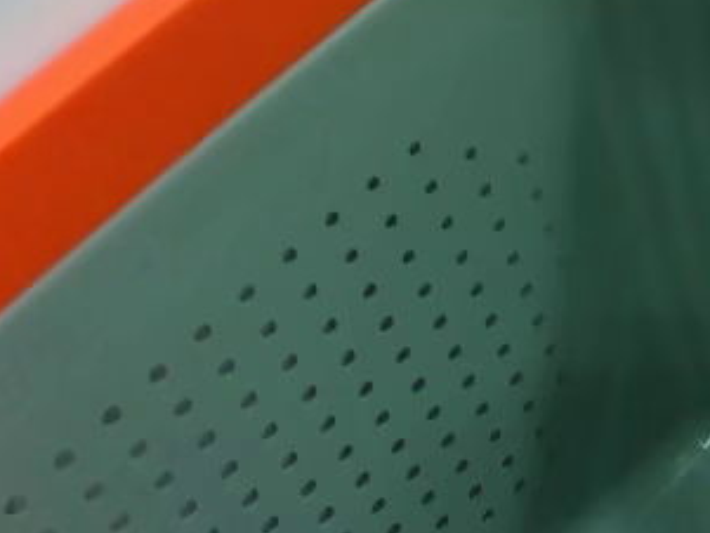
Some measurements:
(1) Has the point at (340, 444) got more than 20 inches of space between it and the camera?
Solution: Nope.
(2) Tell me the distance from the camera to the point at (211, 392).
Solution: I'd say 9.8 inches.
(3) is the point at (234, 208) nearer to camera compared to the point at (489, 362)
Solution: Yep.
(4) what depth is the point at (642, 31) at
Solution: I'd estimate 10.4 inches.
